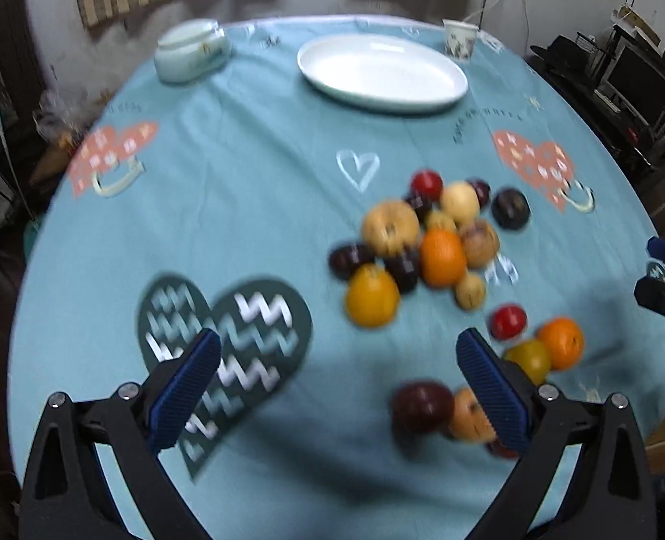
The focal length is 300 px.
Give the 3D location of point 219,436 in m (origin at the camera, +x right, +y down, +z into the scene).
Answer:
(-0.077, 0.115, 0.168)

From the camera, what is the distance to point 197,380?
8.9 centimetres

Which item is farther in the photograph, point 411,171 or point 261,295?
point 411,171

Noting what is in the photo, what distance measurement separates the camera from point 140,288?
0.210 m

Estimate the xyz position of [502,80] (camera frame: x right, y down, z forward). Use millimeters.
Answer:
(325, -354, 403)

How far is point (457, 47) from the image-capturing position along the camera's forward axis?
397 mm

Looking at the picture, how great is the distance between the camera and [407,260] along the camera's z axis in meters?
0.207

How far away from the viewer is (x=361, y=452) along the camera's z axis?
0.549 feet

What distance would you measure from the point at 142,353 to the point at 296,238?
159 mm

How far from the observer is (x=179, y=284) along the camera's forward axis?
0.214 meters

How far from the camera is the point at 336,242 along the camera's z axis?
0.788ft

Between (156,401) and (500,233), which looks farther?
(500,233)

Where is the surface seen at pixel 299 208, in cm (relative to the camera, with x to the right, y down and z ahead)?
(-2.9, -5.4, 25.4)

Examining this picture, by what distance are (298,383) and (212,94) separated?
38.4 cm

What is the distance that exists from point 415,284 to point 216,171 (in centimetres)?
21.8

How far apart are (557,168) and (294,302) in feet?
1.269

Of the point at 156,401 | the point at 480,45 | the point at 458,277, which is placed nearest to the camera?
the point at 156,401

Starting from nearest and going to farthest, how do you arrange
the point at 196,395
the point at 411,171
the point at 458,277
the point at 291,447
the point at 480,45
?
the point at 196,395, the point at 291,447, the point at 458,277, the point at 411,171, the point at 480,45

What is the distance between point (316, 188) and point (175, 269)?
0.144 metres

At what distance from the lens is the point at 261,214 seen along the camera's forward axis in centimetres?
24.9

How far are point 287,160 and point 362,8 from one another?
3.376 ft

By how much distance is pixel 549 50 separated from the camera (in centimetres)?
73.4

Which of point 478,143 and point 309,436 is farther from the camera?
point 478,143
